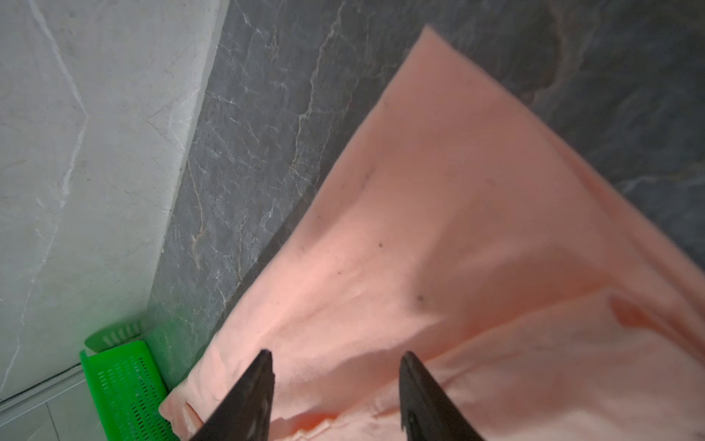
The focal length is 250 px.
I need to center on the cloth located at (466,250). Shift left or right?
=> Easy: right.
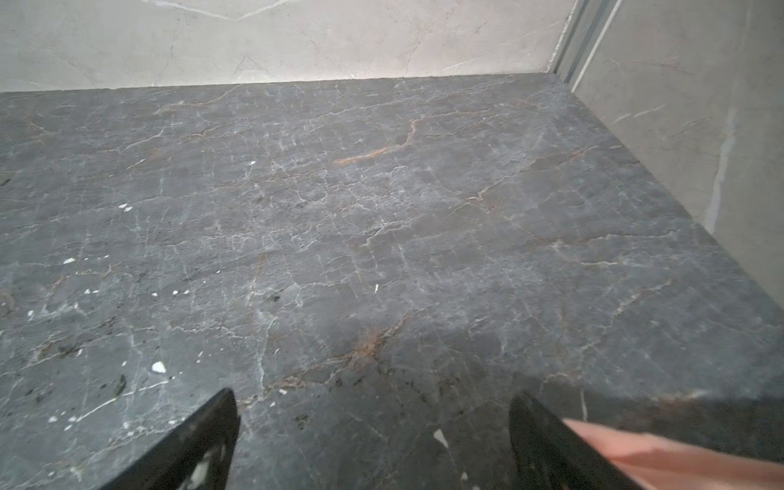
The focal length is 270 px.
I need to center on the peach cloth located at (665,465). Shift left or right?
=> Easy: right.
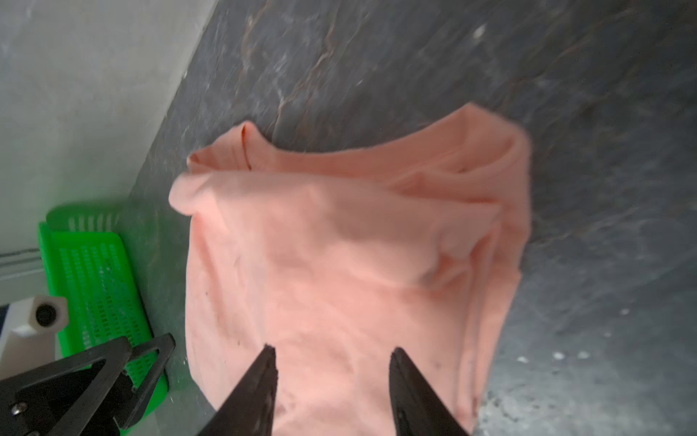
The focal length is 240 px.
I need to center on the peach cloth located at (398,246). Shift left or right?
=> Easy: right.
